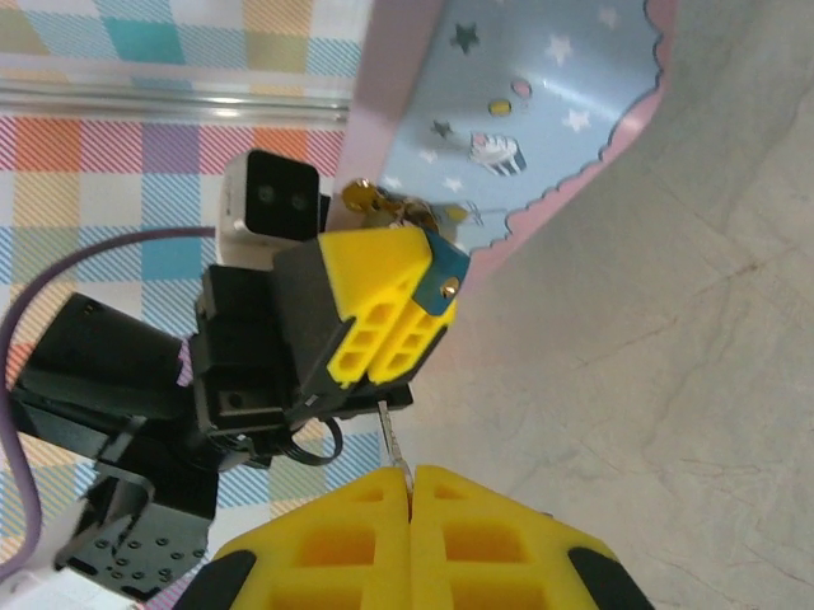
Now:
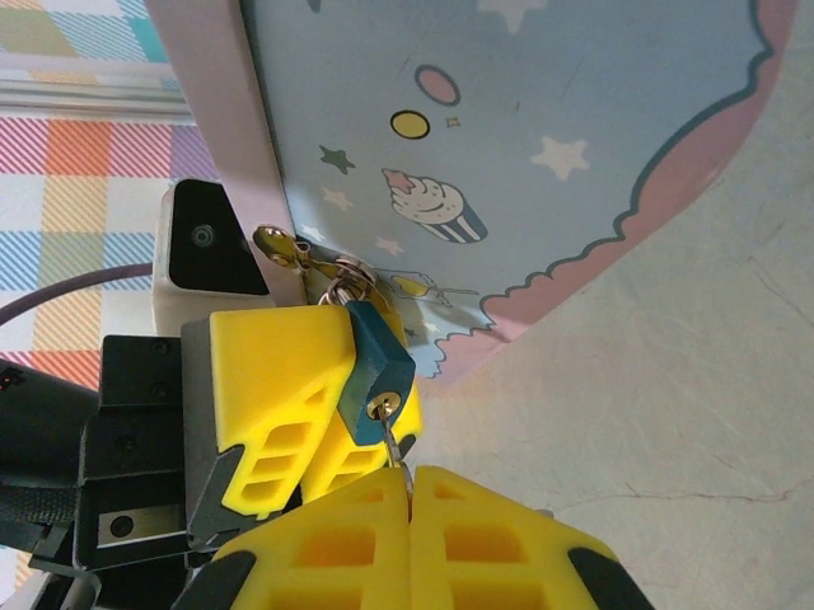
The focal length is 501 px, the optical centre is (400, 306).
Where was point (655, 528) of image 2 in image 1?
[599, 381]
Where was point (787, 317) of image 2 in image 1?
[671, 203]
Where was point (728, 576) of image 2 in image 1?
[645, 390]
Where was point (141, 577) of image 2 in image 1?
[189, 477]
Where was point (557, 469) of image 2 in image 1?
[525, 371]
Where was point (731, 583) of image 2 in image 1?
[648, 394]
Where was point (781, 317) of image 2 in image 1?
[668, 204]
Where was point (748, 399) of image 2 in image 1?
[652, 265]
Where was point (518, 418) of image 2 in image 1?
[490, 344]
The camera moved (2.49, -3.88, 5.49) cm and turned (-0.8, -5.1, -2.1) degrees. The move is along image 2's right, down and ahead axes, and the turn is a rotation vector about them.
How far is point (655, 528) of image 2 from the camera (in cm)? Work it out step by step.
Same point in image 1: (599, 381)
Lens distortion: small
Without the rotation = (599, 381) rotated by (0.8, 5.1, 2.1) degrees = (649, 385)
Shift in y = 385 − 528 = -143 px
Pixels from centre = 385 − 306 = 79 px
Depth = (focal length × move down − pixels from centre × move ahead) ÷ shift = (501 × (-3.88) − 79 × 5.49) ÷ (-143) = (-1943.88 − 433.71) ÷ (-143) = -2377.59 ÷ (-143) = 16.6 cm
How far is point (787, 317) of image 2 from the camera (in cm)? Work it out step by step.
Same point in image 1: (671, 203)
Lens distortion: small
Without the rotation = (671, 203) rotated by (0.8, 5.1, 2.1) degrees = (737, 201)
Shift in y = 201 − 317 = -116 px
Pixels from centre = 201 − 306 = -105 px
Depth = (focal length × move down − pixels from centre × move ahead) ÷ shift = (501 × (-3.88) − (-105) × 5.49) ÷ (-116) = (-1943.88 − (-576.45)) ÷ (-116) = -1367.43 ÷ (-116) = 11.8 cm
